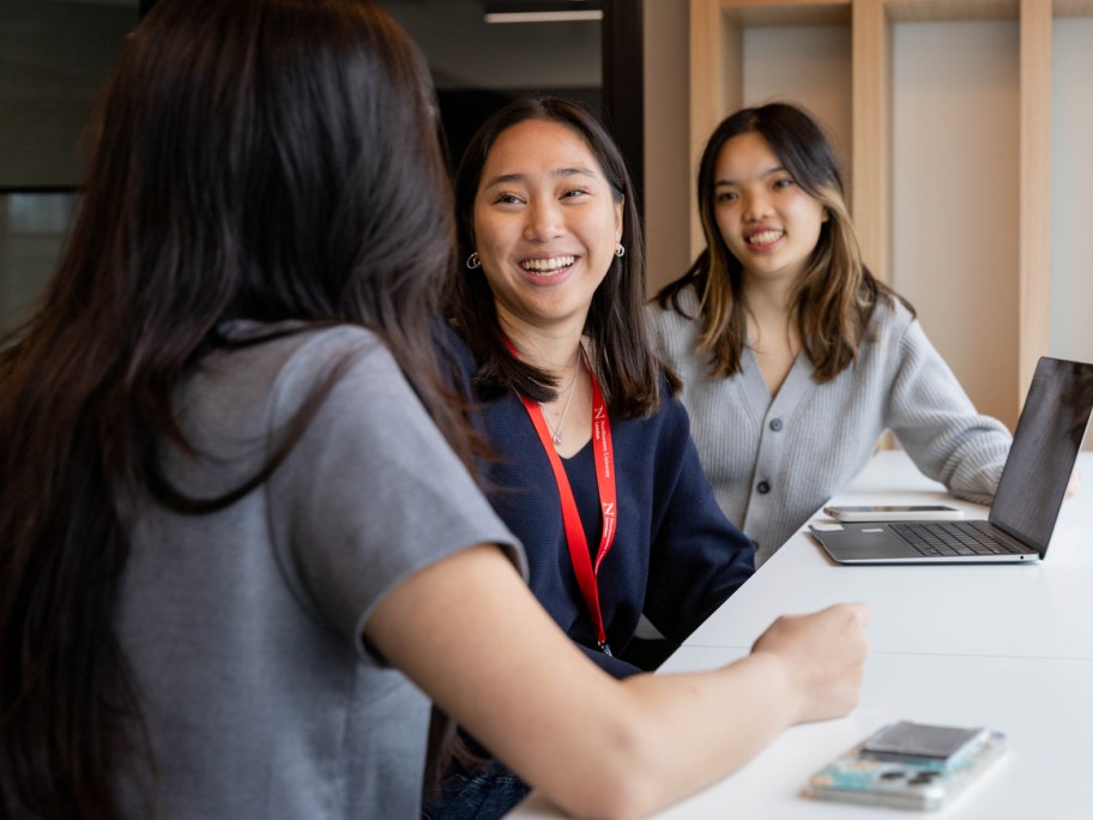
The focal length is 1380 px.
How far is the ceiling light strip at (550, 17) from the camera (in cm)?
456.2
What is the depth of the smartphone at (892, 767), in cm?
103.4
